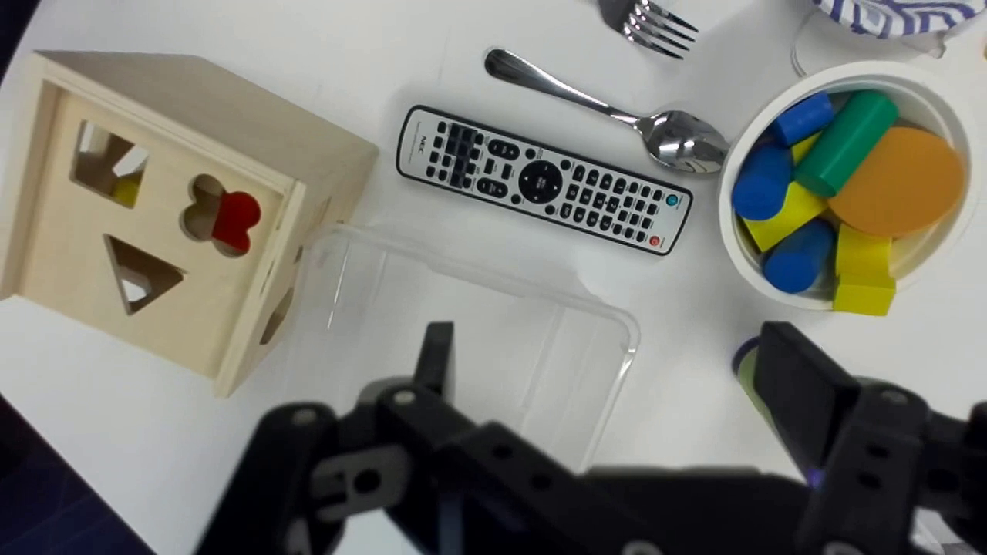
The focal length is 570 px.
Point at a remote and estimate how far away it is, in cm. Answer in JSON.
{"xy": [544, 180], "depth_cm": 37.9}
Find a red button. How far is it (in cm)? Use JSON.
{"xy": [655, 240], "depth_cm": 39.9}
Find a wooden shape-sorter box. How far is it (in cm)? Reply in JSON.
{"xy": [154, 216], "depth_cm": 29.1}
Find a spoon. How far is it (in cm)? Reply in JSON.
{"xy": [570, 92], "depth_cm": 37.7}
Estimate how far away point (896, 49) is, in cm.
35.7
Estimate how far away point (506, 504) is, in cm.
8.2
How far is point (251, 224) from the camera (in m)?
0.295
